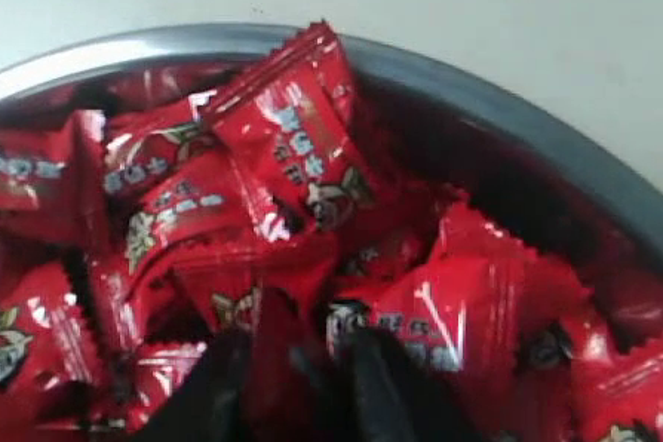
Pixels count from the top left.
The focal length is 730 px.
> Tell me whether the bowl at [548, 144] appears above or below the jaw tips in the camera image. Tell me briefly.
The bowl at [548, 144] appears above the jaw tips in the camera image.
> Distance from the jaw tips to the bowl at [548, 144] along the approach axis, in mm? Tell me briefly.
Roughly 17 mm.
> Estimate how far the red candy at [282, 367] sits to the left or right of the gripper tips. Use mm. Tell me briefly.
3 mm left or so.
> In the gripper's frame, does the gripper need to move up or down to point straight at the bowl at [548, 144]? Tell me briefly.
Go up.
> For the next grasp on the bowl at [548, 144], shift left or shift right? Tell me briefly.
Right, judging by the image.
